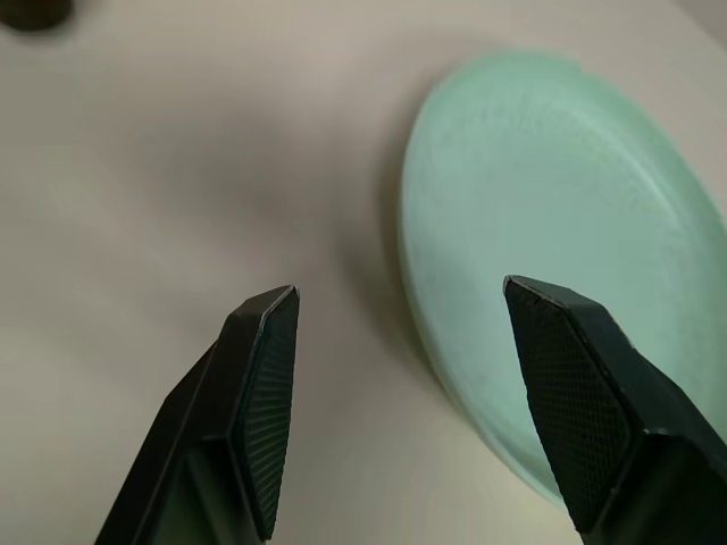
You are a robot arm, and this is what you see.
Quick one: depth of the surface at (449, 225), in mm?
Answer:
177mm
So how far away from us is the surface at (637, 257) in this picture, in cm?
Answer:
22.7cm
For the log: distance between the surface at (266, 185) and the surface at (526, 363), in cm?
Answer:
10.4cm
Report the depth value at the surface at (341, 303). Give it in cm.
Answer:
15.0cm
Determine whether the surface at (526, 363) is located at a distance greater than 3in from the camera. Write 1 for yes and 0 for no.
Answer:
1
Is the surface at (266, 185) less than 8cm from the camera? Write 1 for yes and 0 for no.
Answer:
0
